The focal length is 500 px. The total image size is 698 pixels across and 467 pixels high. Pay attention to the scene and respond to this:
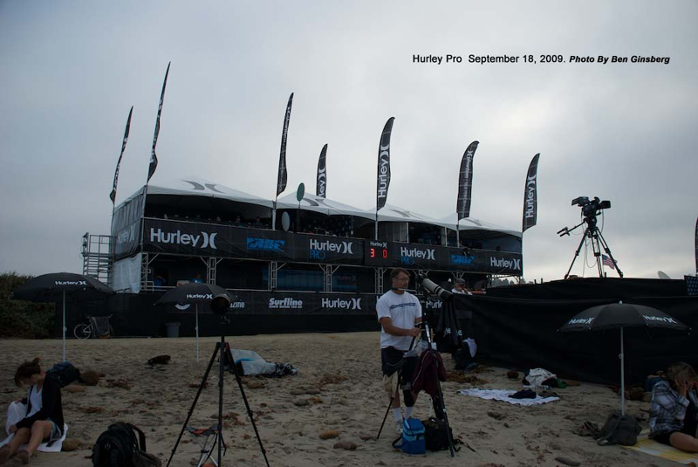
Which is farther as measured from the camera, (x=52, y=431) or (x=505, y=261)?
(x=505, y=261)

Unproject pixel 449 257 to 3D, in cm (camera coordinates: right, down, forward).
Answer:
(563, 132, 2819)

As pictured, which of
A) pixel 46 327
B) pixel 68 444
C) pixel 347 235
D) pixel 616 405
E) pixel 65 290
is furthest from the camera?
pixel 347 235

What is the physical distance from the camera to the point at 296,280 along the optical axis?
83.1ft

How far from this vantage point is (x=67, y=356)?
1078 centimetres

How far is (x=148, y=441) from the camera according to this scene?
17.5 feet

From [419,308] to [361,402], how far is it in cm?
254

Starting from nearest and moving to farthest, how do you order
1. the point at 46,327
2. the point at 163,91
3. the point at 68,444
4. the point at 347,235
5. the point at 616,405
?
the point at 68,444, the point at 616,405, the point at 46,327, the point at 163,91, the point at 347,235

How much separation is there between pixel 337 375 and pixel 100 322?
35.5 feet

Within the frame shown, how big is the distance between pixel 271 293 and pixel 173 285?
4.61 m

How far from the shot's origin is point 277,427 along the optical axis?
5.97m

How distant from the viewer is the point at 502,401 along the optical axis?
24.4 ft

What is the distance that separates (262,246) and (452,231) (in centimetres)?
1483

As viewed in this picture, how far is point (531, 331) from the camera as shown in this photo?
9617 mm

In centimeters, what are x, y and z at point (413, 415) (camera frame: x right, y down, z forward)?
(83, 236, 652)

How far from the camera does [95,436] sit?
5.57 meters

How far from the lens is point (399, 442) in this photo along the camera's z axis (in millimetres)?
5172

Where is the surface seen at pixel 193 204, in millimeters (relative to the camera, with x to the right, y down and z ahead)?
(-7800, -1442, 25250)

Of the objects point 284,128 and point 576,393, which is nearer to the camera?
point 576,393

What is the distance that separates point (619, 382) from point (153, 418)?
23.1 ft

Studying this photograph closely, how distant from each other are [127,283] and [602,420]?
20.0 meters

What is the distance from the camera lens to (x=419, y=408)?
6988 millimetres

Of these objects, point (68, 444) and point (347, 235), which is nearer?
point (68, 444)
